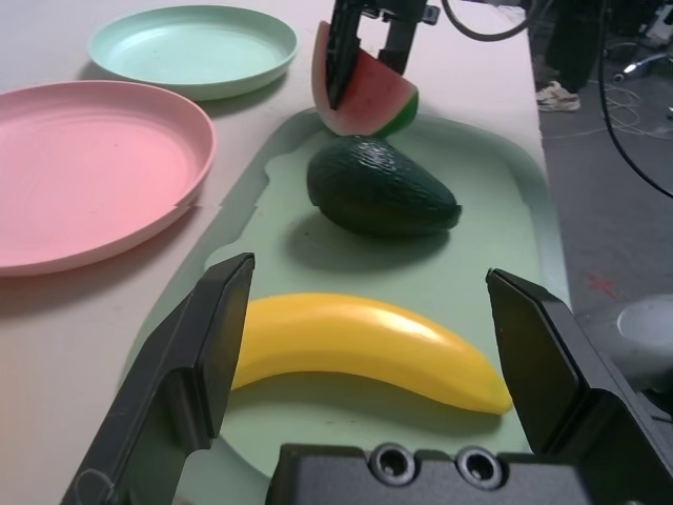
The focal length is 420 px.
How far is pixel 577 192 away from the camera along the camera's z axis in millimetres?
1707

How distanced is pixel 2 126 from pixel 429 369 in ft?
1.111

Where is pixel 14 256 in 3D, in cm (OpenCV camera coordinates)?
(-17.9, 0.1, 22.8)

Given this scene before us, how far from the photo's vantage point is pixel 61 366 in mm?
196

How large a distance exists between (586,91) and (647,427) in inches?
110.86

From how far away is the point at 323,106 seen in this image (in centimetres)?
32.8

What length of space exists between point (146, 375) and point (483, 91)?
43.5cm

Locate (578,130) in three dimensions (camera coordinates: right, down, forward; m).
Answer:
(1.201, -0.615, 2.037)

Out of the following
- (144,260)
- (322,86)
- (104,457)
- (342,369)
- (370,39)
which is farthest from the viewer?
(370,39)

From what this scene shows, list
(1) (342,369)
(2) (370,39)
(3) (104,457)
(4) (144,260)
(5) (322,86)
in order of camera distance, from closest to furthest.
(3) (104,457) → (1) (342,369) → (4) (144,260) → (5) (322,86) → (2) (370,39)

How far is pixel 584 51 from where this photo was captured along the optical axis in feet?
6.726

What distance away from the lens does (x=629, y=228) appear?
5.092 ft

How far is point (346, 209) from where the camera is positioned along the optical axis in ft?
0.774

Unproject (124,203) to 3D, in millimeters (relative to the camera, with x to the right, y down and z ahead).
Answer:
(-137, -33, 267)

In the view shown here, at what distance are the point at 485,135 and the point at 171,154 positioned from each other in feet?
0.850

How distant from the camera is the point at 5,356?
19.9cm

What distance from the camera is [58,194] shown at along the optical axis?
0.268 metres

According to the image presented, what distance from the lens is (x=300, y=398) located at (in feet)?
0.622

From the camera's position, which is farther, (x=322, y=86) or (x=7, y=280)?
(x=322, y=86)

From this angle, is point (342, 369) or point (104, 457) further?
point (342, 369)

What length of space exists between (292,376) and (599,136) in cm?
232.1

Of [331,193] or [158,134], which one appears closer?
[331,193]

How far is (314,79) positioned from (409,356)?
0.233 metres
